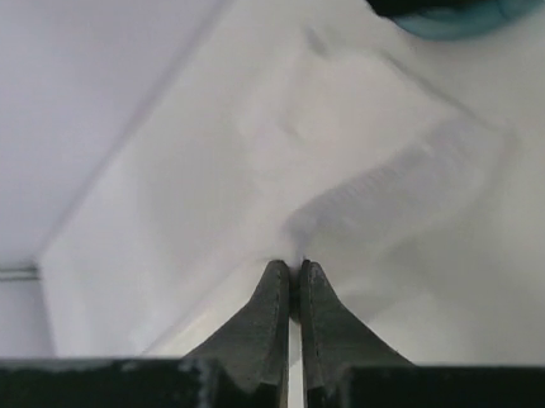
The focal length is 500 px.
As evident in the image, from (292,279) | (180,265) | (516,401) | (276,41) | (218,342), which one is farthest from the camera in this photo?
(180,265)

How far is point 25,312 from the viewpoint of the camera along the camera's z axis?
3.418 ft

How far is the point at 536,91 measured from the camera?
384mm

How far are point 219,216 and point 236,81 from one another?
6.86 inches

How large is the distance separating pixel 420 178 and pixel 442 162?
25 mm

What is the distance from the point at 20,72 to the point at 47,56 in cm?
4.3

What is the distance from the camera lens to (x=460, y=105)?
16.88 inches

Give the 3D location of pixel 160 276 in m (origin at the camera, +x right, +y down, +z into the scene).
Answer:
(-0.168, 0.110, 0.756)

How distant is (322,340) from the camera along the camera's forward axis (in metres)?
0.08

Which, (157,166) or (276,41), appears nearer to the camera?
(276,41)

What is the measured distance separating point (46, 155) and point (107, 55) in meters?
0.22

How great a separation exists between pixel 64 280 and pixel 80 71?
465 mm

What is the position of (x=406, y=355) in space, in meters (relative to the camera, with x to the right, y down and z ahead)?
(0.128, 0.145, 0.466)

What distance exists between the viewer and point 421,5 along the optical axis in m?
0.37

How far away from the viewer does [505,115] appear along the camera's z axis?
1.319 ft

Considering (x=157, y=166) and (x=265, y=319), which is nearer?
(x=265, y=319)

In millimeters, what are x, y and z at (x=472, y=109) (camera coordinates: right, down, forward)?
(174, -82, 422)

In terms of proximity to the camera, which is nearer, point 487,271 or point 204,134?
point 487,271

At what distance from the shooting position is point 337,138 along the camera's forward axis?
1.676 feet

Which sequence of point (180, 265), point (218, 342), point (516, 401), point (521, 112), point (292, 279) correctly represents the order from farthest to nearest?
point (180, 265), point (521, 112), point (292, 279), point (218, 342), point (516, 401)

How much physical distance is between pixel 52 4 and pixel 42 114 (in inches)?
7.48

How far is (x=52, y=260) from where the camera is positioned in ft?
3.39

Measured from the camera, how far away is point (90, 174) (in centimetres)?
90.7
